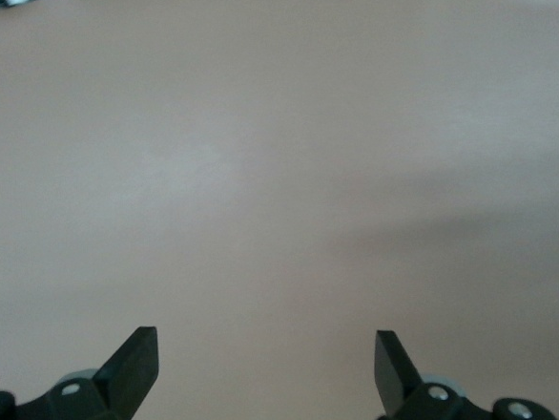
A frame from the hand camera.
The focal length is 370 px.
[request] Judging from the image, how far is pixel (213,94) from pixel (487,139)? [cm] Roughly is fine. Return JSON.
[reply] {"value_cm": 43}
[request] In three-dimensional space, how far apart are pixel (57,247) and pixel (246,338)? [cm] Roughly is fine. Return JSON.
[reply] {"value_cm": 34}
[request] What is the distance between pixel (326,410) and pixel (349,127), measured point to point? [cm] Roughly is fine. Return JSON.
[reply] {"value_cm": 46}
